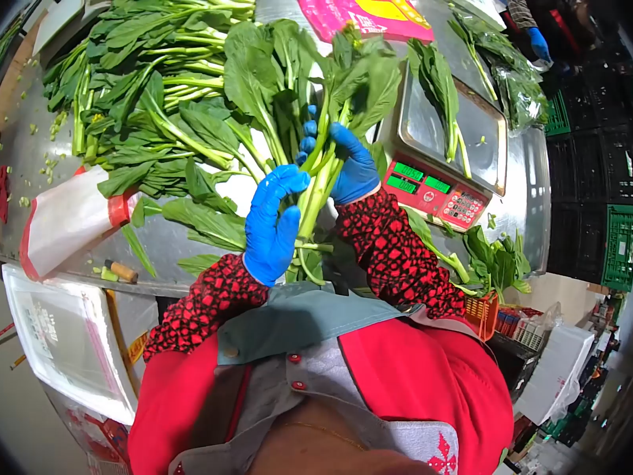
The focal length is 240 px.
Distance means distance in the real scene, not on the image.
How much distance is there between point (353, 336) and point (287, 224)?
0.443 ft

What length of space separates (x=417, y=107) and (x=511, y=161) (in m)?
0.472

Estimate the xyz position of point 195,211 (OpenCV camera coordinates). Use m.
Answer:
(-0.214, -0.045, 0.392)

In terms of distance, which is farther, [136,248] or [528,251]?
[528,251]

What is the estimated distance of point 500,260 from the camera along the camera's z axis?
0.494 metres

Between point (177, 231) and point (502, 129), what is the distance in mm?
767

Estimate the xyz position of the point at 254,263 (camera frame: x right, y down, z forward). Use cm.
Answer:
(-7.4, 3.1, 28.4)

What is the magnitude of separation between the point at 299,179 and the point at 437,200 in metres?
0.338

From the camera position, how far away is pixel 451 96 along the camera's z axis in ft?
1.168

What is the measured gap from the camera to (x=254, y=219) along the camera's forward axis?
0.271m

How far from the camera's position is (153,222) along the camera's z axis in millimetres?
406

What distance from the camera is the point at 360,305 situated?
25.8 cm

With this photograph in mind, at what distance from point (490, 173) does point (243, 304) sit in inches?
21.60

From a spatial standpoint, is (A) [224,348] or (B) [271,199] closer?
(A) [224,348]

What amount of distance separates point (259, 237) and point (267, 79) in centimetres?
30.9

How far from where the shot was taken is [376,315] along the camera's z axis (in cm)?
23.6

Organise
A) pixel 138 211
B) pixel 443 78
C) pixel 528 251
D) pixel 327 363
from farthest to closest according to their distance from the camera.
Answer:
pixel 528 251 → pixel 138 211 → pixel 443 78 → pixel 327 363

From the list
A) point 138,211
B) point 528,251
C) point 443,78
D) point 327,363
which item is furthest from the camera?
point 528,251

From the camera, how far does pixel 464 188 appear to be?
44.3 cm

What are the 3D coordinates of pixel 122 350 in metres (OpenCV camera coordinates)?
(-0.490, 0.293, 0.420)

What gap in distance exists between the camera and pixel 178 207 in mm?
381

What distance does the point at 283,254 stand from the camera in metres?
0.272

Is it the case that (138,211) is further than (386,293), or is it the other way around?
(138,211)
